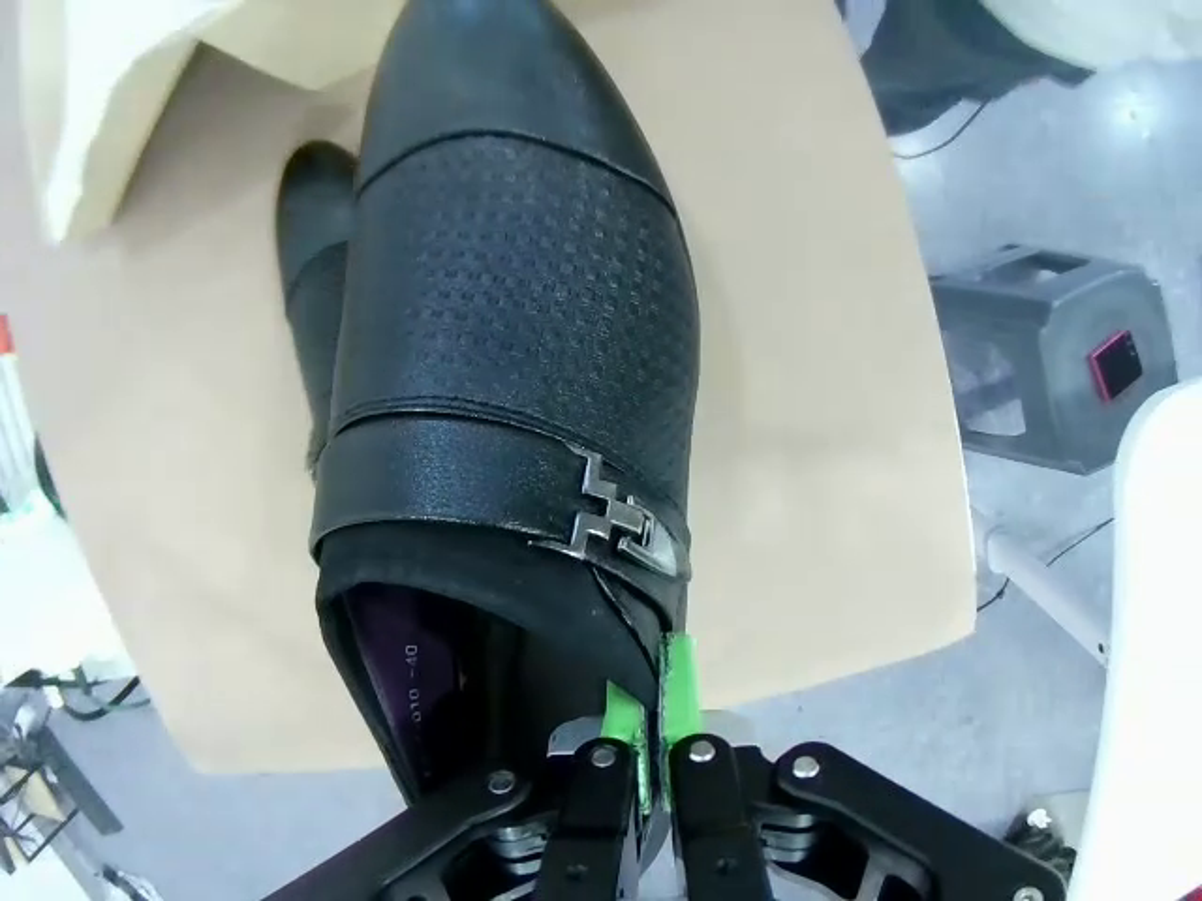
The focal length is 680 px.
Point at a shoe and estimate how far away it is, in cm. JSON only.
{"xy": [502, 534], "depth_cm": 11.4}
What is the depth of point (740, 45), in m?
0.292
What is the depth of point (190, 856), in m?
1.734
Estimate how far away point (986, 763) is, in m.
1.342
